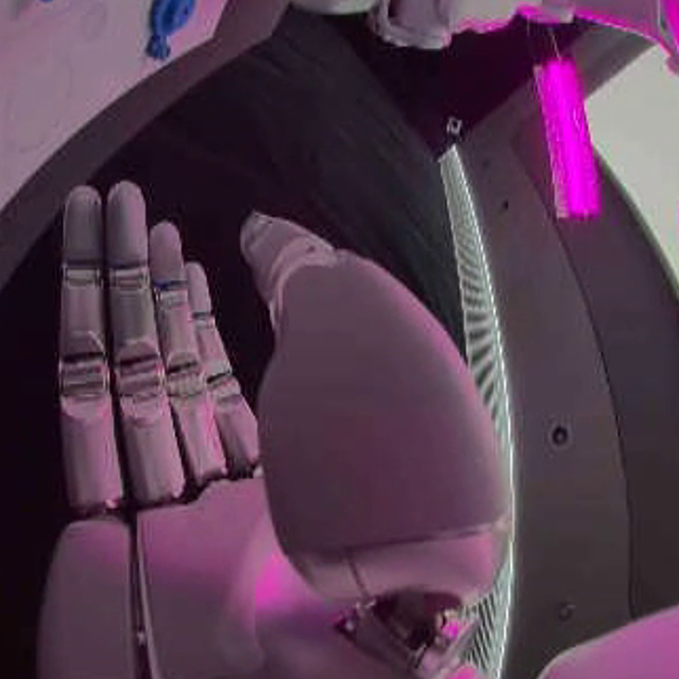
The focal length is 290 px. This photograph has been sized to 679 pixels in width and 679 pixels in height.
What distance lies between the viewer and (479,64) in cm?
229.8

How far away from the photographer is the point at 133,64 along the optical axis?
6.98 inches

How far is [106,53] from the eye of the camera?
13.2 cm

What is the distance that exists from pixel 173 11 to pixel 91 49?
90 mm

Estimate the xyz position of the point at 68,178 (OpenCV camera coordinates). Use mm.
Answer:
(-283, -137, 190)

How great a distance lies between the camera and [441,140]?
2.96 m

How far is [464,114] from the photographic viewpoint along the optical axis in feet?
8.90

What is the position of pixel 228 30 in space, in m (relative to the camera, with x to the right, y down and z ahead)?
(-0.173, -0.437, 0.355)

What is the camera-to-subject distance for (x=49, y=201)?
175mm

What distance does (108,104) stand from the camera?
17.8 centimetres

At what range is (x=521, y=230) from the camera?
1842mm

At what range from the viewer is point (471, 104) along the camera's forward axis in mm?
2610

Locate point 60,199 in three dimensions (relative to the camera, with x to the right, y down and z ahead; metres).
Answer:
(-0.294, -0.119, 0.191)
